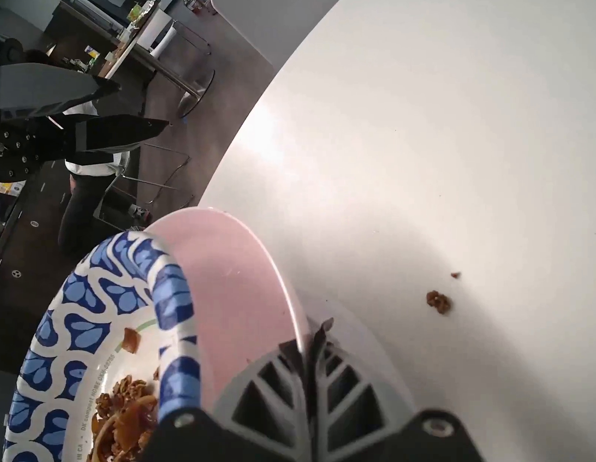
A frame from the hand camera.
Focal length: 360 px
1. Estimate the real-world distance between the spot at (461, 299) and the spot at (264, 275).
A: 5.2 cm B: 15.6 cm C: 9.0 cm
C
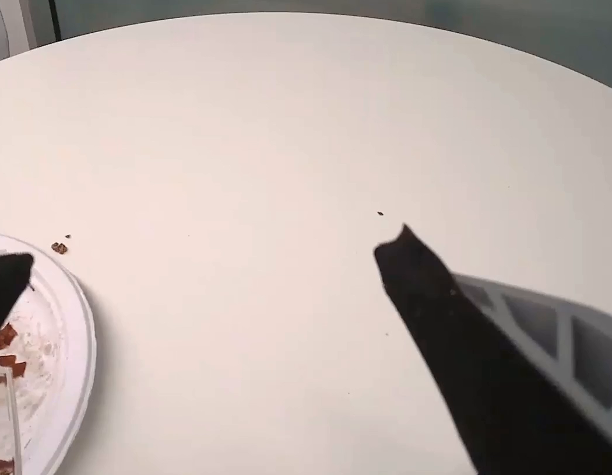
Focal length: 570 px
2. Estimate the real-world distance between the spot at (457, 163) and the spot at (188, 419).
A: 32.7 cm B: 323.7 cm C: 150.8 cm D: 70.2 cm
A
